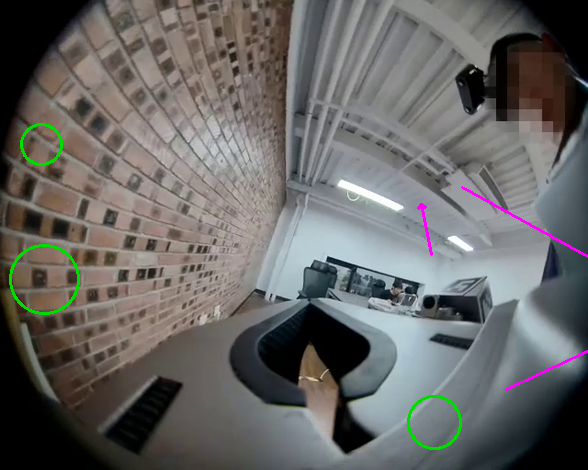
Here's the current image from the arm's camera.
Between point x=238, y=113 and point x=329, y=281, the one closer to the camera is point x=238, y=113.
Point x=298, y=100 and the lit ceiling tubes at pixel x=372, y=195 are 1.90m apart.
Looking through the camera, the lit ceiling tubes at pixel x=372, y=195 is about 2.30m away.
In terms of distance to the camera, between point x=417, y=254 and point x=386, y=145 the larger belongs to point x=417, y=254.
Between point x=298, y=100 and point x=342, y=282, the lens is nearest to point x=298, y=100.
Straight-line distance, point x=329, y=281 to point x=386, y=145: 2.26m.
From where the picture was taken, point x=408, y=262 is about 3.18m away.
